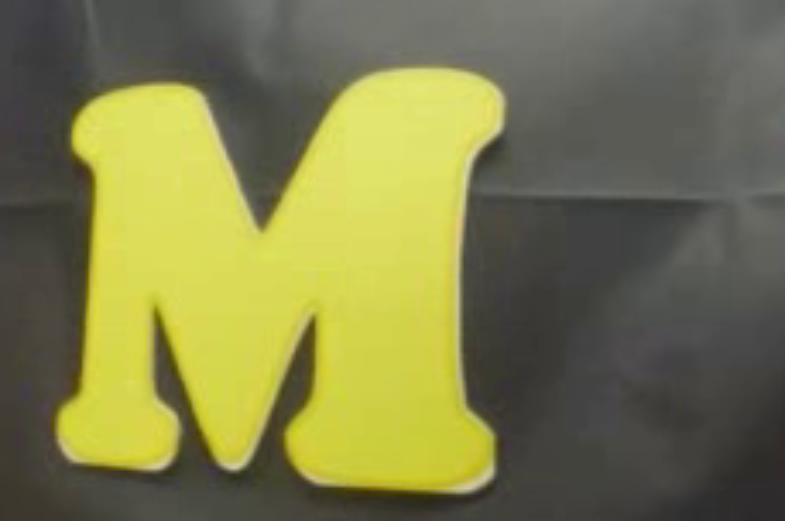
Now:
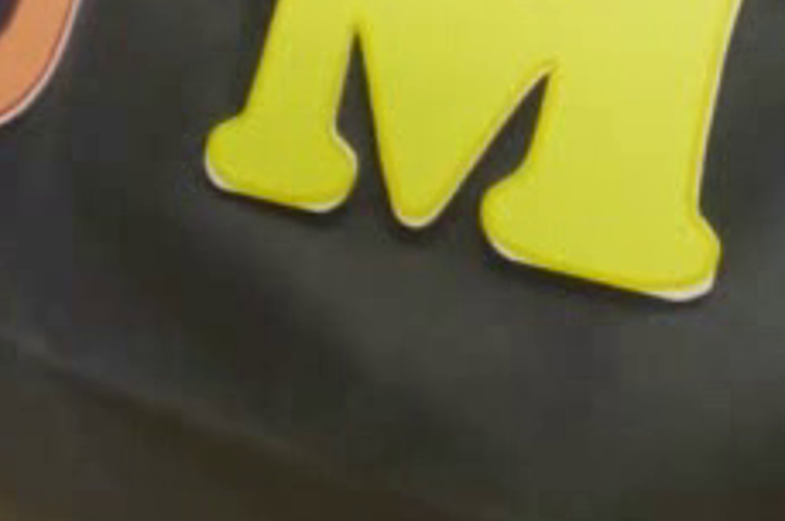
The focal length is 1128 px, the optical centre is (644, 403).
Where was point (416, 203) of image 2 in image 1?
[232, 449]
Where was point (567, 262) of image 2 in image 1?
[367, 478]
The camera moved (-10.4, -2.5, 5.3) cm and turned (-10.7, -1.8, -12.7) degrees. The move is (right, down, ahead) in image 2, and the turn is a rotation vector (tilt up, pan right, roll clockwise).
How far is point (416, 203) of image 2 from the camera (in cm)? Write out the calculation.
Match in image 1: (232, 449)
Lens distortion: too large to triangulate
Depth ≈ 72.7 cm
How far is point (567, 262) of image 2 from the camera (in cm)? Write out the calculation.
Match in image 1: (367, 478)
Lens distortion: too large to triangulate
Depth ≈ 71.8 cm
